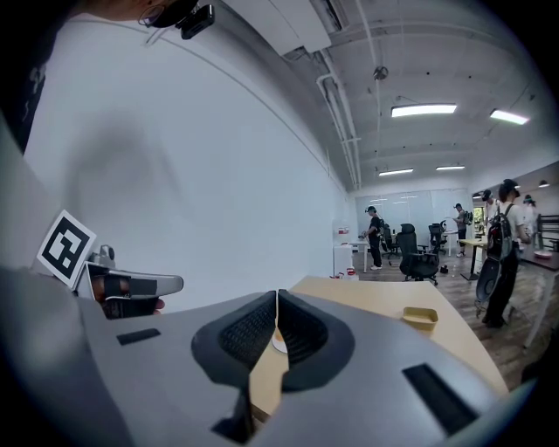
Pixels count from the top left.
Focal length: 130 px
Is the surface at (307,106) nearer the camera than the surface at (366,133) is? Yes.
From this vantage point, how far off is the surface at (366,200) in feet? 13.8
What's the z-distance of the surface at (355,197) from the camera in feet? 14.3
Depth of the surface at (310,147) from the viewer in feet? 4.9
How far away from the viewer does the surface at (274,141) sit in feet? 2.8
camera to the surface at (389,141) distance pls
(in feet) 9.3
Calculate the distance from the surface at (355,197) to the surface at (366,200). (in feet) 1.4
